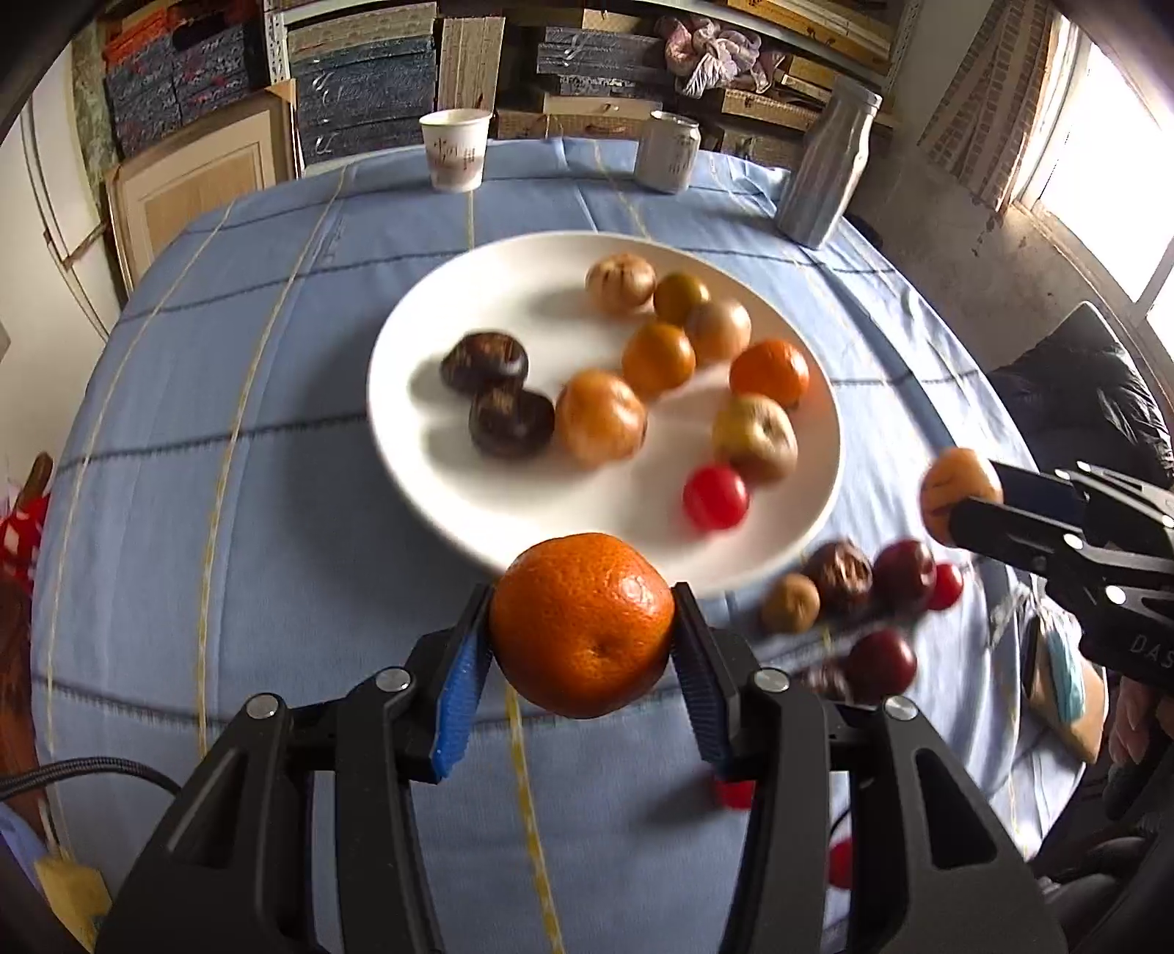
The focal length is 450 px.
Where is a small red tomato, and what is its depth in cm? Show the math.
Position in the image: (715, 498)
Edges: (682, 500), (748, 493)
Span in pixels = √((748 - 682)² + (500 - 493)²) = 66 px
Real span ≈ 3.0 cm
Depth = focal length × real span / span in pixels = 450 × 3.0 / 66 = 20.5 cm
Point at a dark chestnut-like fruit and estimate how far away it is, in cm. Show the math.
Position in the image: (486, 359)
Edges: (440, 369), (526, 353)
Span in pixels = √((526 - 440)² + (369 - 353)²) = 87 px
Real span ≈ 4.5 cm
Depth = focal length × real span / span in pixels = 450 × 4.5 / 87 = 23.3 cm
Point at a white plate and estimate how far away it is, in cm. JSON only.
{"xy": [519, 286], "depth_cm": 27.5}
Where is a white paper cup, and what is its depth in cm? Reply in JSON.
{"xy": [454, 133], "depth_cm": 31.7}
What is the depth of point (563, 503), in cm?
20.7
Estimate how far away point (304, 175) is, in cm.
86.2
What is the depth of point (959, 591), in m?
0.191
